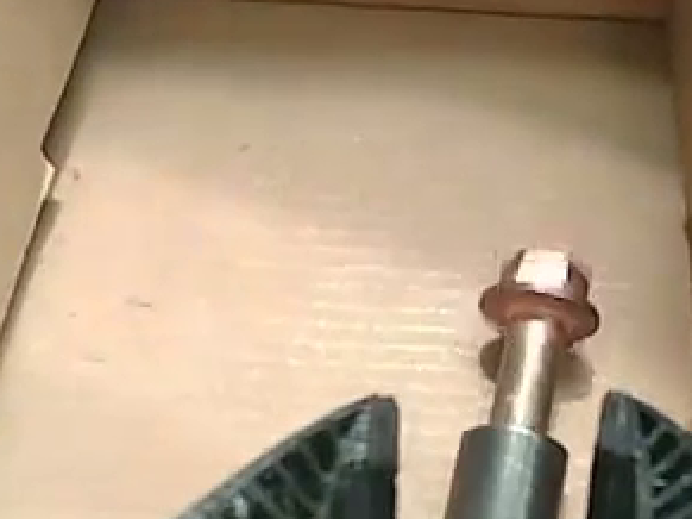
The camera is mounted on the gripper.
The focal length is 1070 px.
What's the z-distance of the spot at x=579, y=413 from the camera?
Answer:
I'd say 185 mm.
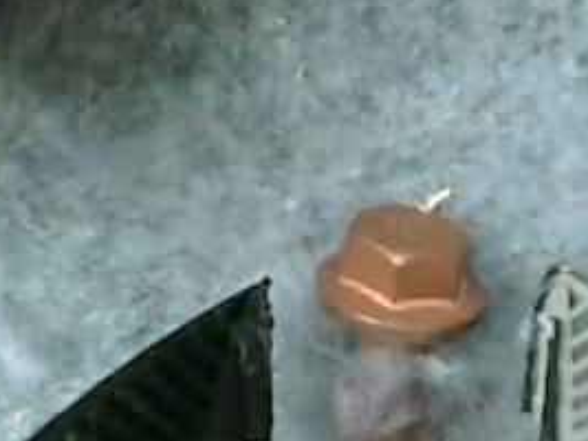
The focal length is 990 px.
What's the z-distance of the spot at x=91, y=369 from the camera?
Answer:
I'd say 139 mm.
